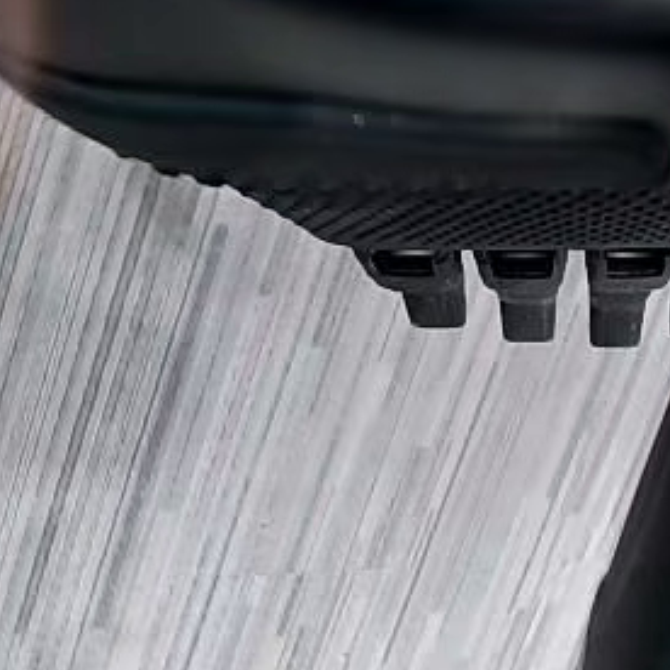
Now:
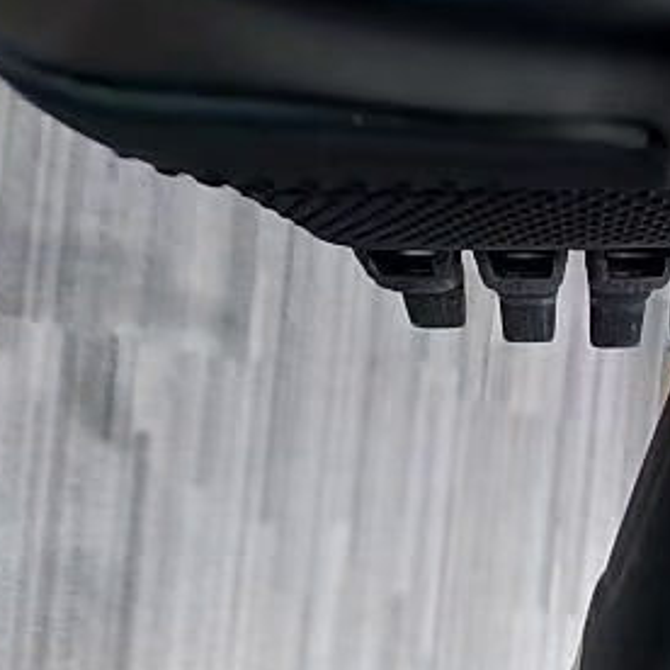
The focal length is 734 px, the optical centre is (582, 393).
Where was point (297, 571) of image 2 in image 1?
[334, 400]
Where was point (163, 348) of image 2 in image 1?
hidden
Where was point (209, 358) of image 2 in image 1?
hidden
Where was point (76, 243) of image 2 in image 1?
hidden
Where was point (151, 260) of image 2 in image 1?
hidden
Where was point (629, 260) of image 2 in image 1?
on the gripper
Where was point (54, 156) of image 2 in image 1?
out of view
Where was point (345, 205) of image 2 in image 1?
on the gripper
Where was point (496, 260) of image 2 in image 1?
on the gripper
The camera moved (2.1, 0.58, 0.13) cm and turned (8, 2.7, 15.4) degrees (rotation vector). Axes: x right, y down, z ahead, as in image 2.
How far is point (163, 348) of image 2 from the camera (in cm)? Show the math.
Match in image 1: hidden, so can't triangulate
Depth ≈ 72.0 cm
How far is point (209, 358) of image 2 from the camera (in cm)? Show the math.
Match in image 1: hidden, so can't triangulate
Depth ≈ 76.0 cm
